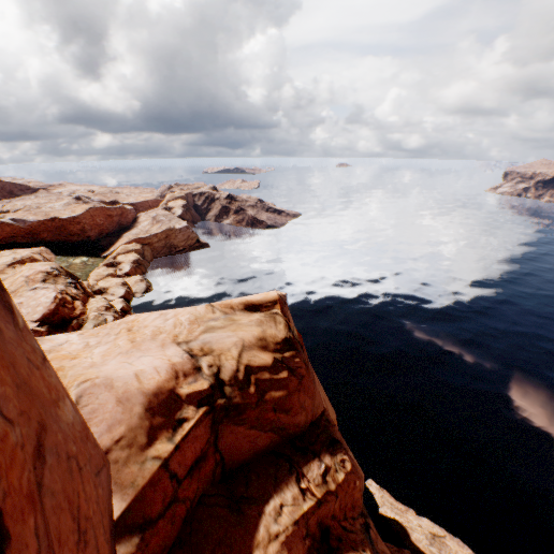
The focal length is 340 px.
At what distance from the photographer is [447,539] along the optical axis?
86.0ft

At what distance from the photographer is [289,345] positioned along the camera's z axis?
1786cm

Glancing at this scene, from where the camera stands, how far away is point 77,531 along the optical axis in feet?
13.3

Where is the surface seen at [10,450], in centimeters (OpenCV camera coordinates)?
(-237, 155, 278)

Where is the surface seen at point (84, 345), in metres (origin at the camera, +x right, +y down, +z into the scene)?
(-9.05, 3.24, 15.26)

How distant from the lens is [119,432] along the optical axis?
10.8 meters

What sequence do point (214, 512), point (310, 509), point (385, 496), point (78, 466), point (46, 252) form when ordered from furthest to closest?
point (46, 252), point (385, 496), point (310, 509), point (214, 512), point (78, 466)

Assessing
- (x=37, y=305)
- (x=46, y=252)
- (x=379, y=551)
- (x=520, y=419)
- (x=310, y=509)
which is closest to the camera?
(x=310, y=509)

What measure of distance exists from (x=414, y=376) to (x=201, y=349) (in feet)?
124

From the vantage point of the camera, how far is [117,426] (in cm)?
1089

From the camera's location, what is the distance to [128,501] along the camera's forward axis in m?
9.33

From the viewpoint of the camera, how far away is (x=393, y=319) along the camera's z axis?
59.5 m

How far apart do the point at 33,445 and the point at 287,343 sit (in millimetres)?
14913

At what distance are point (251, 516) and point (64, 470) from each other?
1032cm

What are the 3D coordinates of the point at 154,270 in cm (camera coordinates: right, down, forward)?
(-2874, -131, 7798)

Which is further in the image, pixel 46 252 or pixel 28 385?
pixel 46 252

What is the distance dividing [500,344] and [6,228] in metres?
95.6

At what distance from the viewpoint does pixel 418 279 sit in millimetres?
76484

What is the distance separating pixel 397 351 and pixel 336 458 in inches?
1494

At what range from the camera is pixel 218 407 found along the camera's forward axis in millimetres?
13372

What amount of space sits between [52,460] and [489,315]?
70.3 metres

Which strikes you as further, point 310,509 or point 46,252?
point 46,252

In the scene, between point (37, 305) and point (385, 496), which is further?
point (37, 305)
